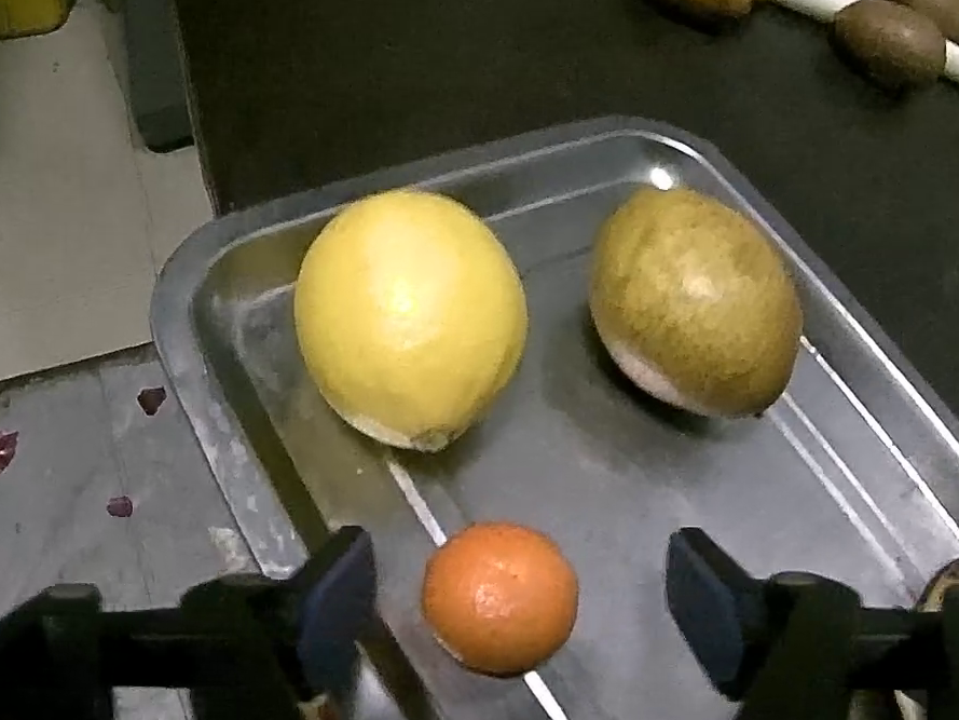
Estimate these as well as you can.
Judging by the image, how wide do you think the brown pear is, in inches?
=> Around 2.4 inches
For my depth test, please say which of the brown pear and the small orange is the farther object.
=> The brown pear
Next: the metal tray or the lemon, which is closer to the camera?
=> The lemon
